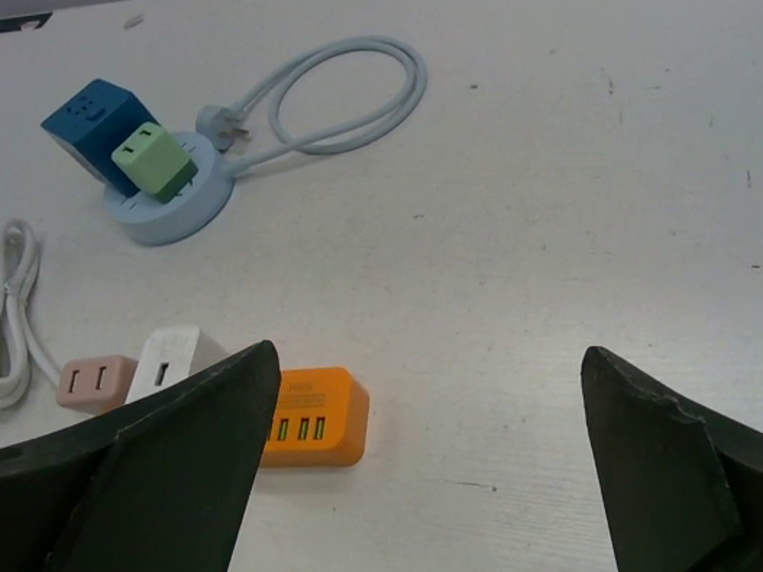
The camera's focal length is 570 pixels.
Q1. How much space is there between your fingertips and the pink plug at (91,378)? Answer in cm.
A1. Estimated at 24 cm.

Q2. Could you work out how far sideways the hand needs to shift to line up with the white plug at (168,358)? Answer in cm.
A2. Approximately 14 cm to the left.

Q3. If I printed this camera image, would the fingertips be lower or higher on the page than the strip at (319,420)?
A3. The fingertips are higher in the camera image.

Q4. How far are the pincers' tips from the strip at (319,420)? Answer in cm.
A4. Around 18 cm to the strip at (319,420).

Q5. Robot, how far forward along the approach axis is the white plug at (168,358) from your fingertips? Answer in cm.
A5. About 7 cm.

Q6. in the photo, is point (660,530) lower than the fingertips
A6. Yes.

